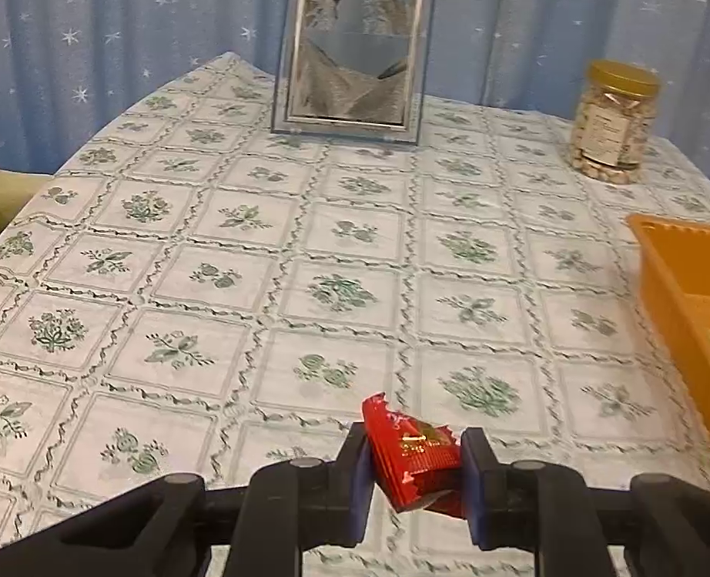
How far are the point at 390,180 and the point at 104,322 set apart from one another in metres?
0.324

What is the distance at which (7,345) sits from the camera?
1.175ft

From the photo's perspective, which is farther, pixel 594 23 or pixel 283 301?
pixel 594 23

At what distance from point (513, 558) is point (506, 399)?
0.388ft

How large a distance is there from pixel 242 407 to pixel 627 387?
0.866ft

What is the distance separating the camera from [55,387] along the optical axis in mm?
335

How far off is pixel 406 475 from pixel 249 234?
1.297ft

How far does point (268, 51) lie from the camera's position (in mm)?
876

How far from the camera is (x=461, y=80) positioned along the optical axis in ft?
2.795

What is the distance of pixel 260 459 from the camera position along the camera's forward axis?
31.1 centimetres

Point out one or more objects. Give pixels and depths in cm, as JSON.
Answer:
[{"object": "crinkled red foil snack packet", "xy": [414, 464], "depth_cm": 12.7}, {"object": "desk", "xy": [282, 290], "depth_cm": 43.7}]

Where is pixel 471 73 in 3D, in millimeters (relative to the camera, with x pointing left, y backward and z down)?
(-176, -843, -337)

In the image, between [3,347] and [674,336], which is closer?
[3,347]

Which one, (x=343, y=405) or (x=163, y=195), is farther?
(x=163, y=195)

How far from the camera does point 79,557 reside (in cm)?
6.6

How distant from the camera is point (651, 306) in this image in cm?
43.6

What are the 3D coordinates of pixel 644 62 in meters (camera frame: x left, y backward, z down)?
(-0.465, -0.808, -0.377)

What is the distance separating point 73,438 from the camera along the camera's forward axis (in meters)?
0.305
